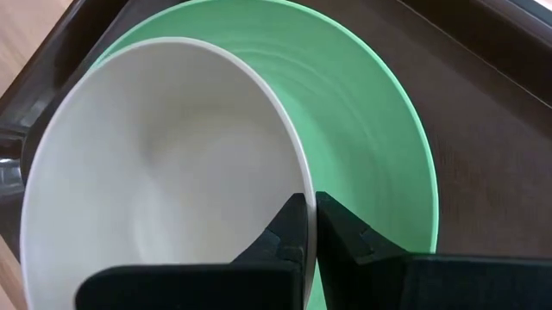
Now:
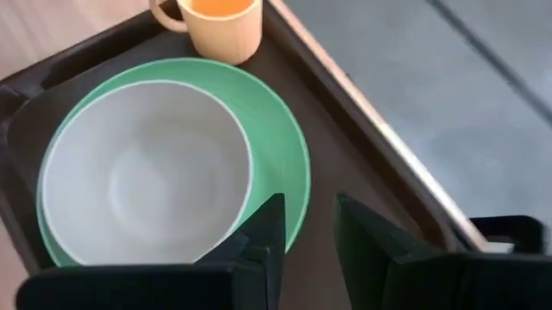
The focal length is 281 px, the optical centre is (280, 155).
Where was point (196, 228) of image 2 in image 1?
hidden
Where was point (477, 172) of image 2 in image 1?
out of view
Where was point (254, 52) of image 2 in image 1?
out of view
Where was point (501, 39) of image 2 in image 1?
out of view
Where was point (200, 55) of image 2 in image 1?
out of view
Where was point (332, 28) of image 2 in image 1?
out of view
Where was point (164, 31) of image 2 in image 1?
out of view
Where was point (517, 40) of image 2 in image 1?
out of view
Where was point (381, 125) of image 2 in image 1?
out of view
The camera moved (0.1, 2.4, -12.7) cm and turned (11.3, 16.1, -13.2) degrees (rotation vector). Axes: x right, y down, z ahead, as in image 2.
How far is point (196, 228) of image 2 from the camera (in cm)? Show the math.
In image 1: hidden, so can't triangulate
Depth by eye ≈ 26.5 cm
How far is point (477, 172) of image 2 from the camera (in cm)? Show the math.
In image 1: out of view, so can't triangulate
Depth by eye ≈ 121.5 cm
